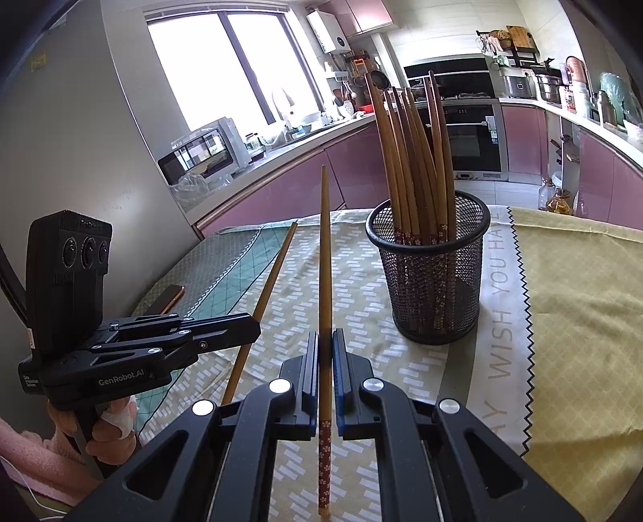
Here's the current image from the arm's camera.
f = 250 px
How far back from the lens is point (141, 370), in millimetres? about 90 millimetres
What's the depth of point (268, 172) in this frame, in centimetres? about 84.8 centimetres
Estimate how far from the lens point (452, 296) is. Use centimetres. about 15.1 centimetres
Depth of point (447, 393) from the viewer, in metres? about 0.146 metres
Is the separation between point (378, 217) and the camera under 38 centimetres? yes
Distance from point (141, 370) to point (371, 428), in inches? about 4.2 inches
